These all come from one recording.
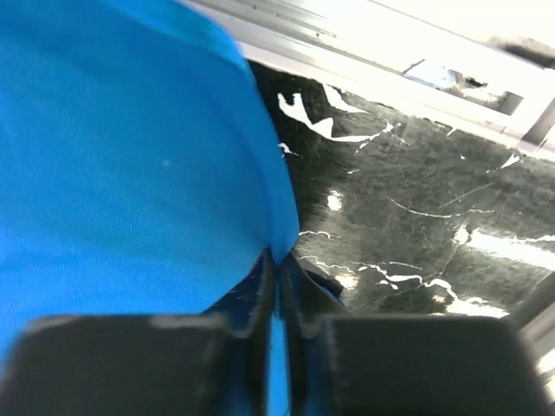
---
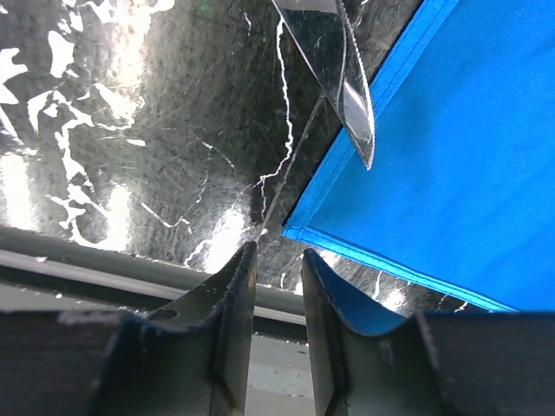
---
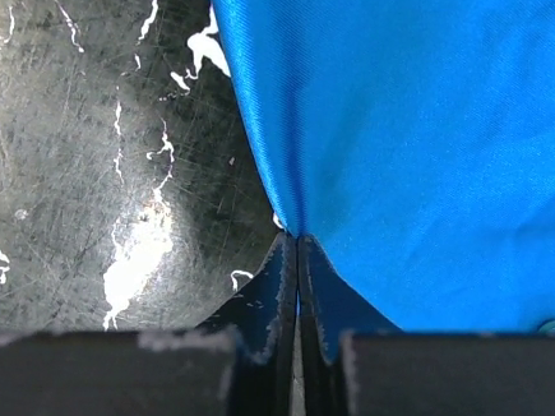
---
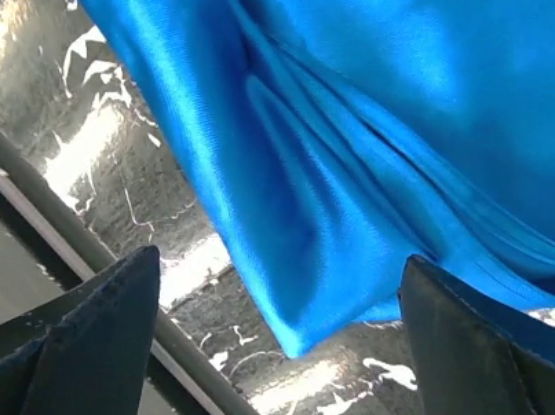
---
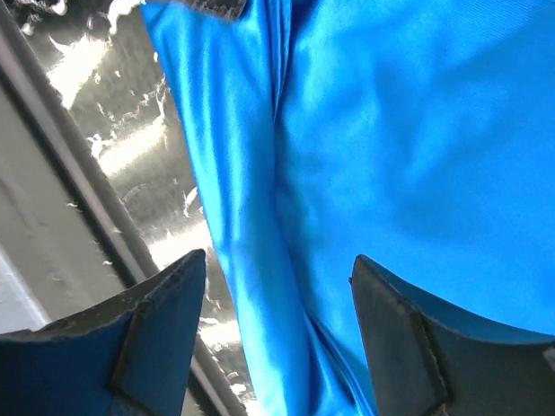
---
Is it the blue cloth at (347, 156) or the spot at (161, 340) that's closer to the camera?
spot at (161, 340)
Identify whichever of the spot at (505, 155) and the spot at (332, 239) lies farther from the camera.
spot at (332, 239)
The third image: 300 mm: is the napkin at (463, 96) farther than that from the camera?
no
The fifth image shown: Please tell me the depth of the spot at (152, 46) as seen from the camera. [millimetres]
186
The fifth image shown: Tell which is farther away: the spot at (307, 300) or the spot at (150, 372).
spot at (307, 300)
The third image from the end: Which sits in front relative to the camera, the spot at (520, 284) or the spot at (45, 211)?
spot at (45, 211)
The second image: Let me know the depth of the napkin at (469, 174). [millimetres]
136
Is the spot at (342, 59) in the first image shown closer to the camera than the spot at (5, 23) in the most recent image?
yes
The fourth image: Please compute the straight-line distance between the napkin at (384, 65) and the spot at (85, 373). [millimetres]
120
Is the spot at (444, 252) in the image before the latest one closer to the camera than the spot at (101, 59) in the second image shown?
no
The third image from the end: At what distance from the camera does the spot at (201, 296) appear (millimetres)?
158
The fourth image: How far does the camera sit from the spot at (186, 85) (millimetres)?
156
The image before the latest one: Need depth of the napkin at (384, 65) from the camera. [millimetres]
164
